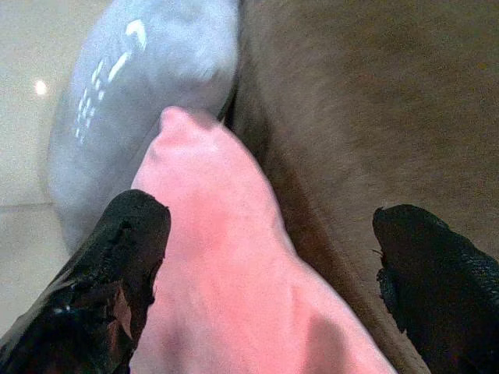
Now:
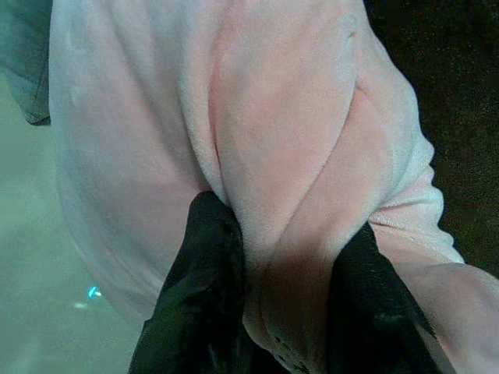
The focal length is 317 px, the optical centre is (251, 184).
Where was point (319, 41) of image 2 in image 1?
[222, 269]
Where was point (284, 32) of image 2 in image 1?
[208, 266]
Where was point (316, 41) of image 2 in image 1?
[221, 269]
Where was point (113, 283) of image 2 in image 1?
out of view
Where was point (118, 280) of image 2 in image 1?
out of view
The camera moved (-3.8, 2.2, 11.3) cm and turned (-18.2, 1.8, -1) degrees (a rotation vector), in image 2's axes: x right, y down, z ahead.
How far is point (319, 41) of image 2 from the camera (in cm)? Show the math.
Match in image 1: (222, 269)
Lens distortion: small
Corrected for the turn = (222, 269) rotated by (18.2, -1.8, 1) degrees = (212, 166)
Shift in y = 166 - 41 = 125 px
Pixels from centre = 166 - 184 = -18 px
Depth = (focal length * move down - pixels from centre * move ahead) / shift = (317 * 2.2 - (-18) * 11.3) / 125 = (697.4 - (-203.4)) / 125 = 900.8 / 125 = 7.2 cm
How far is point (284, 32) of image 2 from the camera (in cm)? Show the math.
Match in image 1: (208, 266)
Lens distortion: small
Corrected for the turn = (208, 266) rotated by (18.2, -1.8, 1) degrees = (199, 163)
Shift in y = 163 - 32 = 131 px
Pixels from centre = 163 - 184 = -21 px
Depth = (focal length * move down - pixels from centre * move ahead) / shift = (317 * 2.2 - (-21) * 11.3) / 131 = (697.4 - (-237.3)) / 131 = 934.7 / 131 = 7.1 cm
